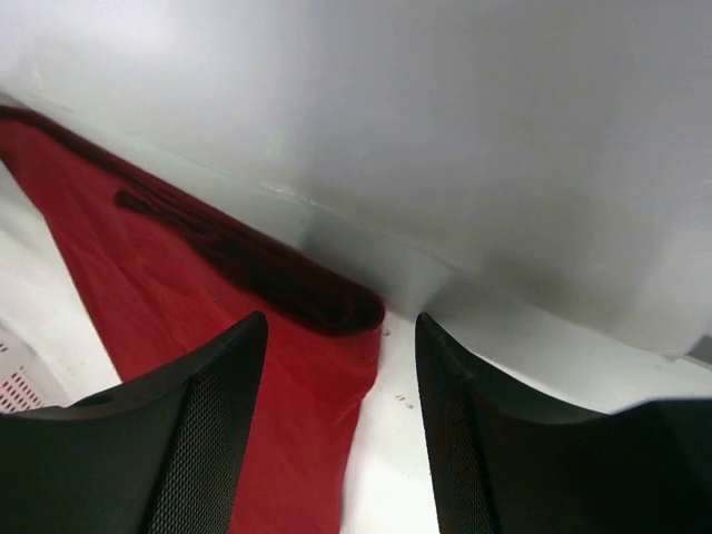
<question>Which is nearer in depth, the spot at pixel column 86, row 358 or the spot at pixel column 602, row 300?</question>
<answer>the spot at pixel column 602, row 300</answer>
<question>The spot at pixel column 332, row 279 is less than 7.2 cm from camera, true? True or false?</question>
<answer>false</answer>
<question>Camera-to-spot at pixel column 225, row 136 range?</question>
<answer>13.8 cm</answer>
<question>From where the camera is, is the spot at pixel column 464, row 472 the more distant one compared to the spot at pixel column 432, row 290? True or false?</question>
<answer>false</answer>
